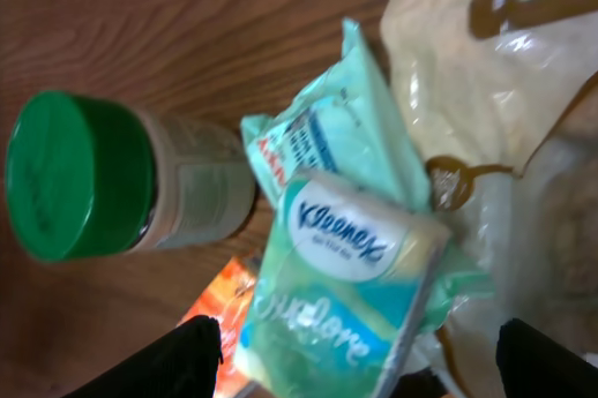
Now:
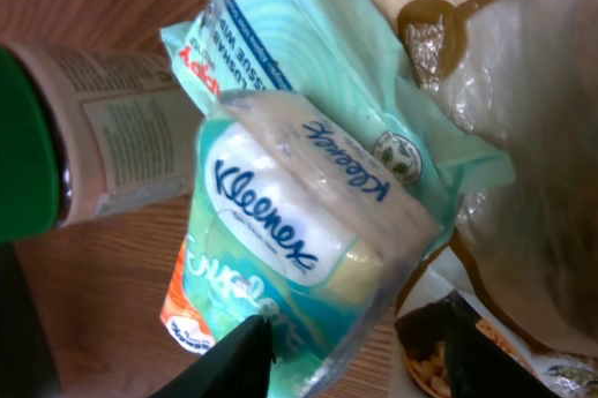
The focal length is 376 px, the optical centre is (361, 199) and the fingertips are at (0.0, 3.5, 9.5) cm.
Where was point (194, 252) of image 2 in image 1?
[264, 293]
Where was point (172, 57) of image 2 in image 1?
[247, 141]
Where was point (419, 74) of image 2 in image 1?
[436, 202]
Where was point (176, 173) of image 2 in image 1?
[219, 225]
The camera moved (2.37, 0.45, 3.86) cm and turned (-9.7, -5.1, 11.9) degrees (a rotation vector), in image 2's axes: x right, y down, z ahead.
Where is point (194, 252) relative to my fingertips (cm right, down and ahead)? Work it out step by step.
Same point in image 1: (264, 293)
Lens distortion: small
Without the rotation = (264, 293) rotated by (9.7, 5.1, -11.9) degrees = (315, 241)
Disparity in x = 315 - 194 = 121 px
Pixels from centre = 315 - 361 = -46 px
Depth = (focal length * move right - pixels from centre * move ahead) / disparity = (376 * 2.37 - (-46) * 3.86) / 121 = (891.12 - (-177.56)) / 121 = 1068.68 / 121 = 8.8 cm
Right of the camera = (x - centre x) * depth / focal length = (194 - 361) * 8.8 / 376 = -3.9 cm
Down from the camera = (y - centre y) * depth / focal length = (252 - 199) * 8.8 / 376 = 1.2 cm
From the fingertips = (right, down, depth) - fingertips = (-3.9, 1.2, 8.8) - (0.0, 3.5, 9.5) = (-3.9, -2.3, -0.7) cm
Between the fingers? no
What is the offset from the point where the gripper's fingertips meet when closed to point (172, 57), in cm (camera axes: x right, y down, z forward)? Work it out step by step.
Same point in image 1: (247, 141)
Lens distortion: small
Without the rotation = (247, 141) rotated by (9.7, 5.1, -11.9) degrees = (263, 98)
Disparity in x = 263 - 172 = 91 px
Pixels from centre = 263 - 361 = -98 px
Depth = (focal length * move right - pixels from centre * move ahead) / disparity = (376 * 2.37 - (-98) * 3.86) / 91 = (891.12 - (-378.28)) / 91 = 1269.4 / 91 = 13.9 cm
Right of the camera = (x - centre x) * depth / focal length = (172 - 361) * 13.9 / 376 = -7.0 cm
Down from the camera = (y - centre y) * depth / focal length = (57 - 199) * 13.9 / 376 = -5.2 cm
From the fingertips = (right, down, depth) - fingertips = (-7.0, -5.2, 13.9) - (0.0, 3.5, 9.5) = (-7.0, -8.7, 4.4) cm
Between the fingers? no
